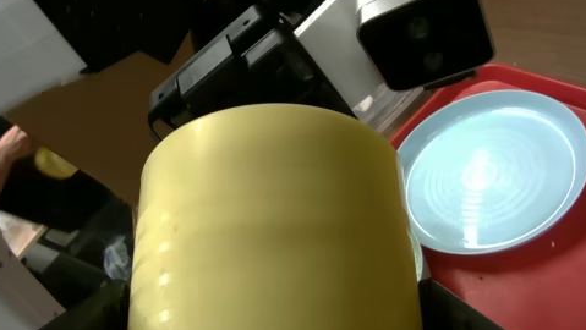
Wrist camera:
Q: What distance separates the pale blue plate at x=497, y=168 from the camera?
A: 0.395 metres
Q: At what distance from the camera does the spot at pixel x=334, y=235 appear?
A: 0.074 metres
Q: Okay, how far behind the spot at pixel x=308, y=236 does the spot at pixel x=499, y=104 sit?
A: 0.356 metres
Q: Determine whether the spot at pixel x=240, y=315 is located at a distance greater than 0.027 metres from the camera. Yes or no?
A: Yes
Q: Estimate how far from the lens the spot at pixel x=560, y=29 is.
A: 0.442 metres
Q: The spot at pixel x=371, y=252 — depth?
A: 0.077 metres
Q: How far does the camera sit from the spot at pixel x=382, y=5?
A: 0.151 metres
